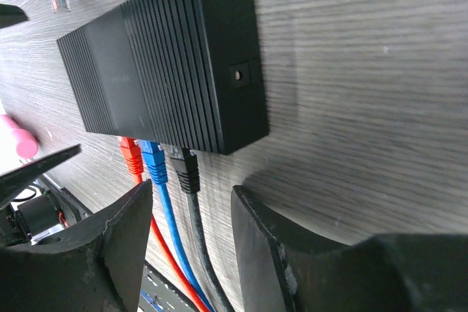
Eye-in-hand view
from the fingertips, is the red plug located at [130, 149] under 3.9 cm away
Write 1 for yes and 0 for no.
0
